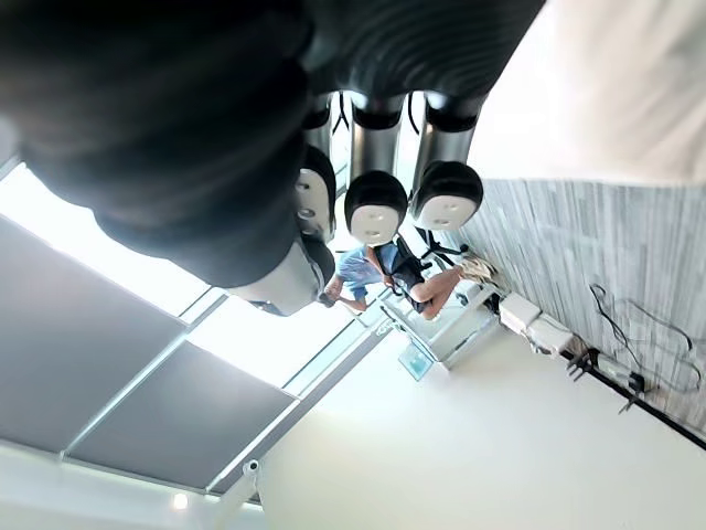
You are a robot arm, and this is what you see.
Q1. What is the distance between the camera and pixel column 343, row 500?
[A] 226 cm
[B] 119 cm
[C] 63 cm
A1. A

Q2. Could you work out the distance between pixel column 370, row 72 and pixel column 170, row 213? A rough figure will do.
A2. 5 cm

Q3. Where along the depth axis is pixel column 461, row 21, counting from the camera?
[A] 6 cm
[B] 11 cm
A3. A

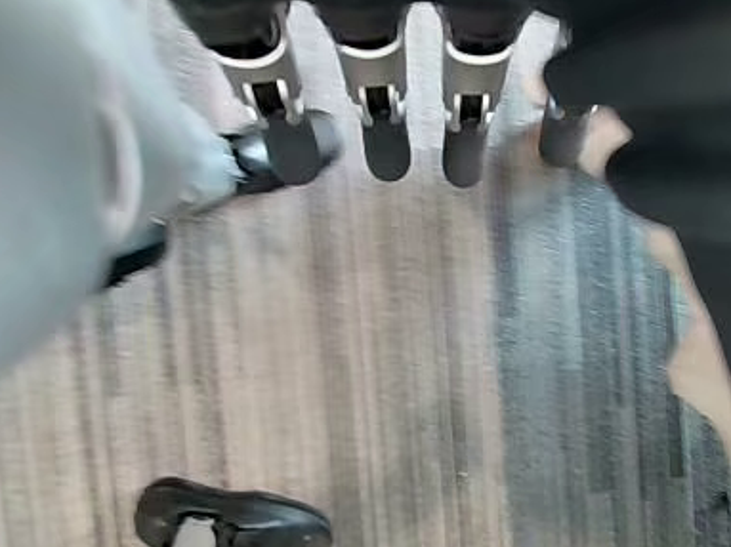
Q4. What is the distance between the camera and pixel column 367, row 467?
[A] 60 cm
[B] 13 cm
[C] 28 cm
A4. A

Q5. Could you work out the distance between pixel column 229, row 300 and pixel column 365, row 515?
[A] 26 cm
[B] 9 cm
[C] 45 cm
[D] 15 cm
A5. A

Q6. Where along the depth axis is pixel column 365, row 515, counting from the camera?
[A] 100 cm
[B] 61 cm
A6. B

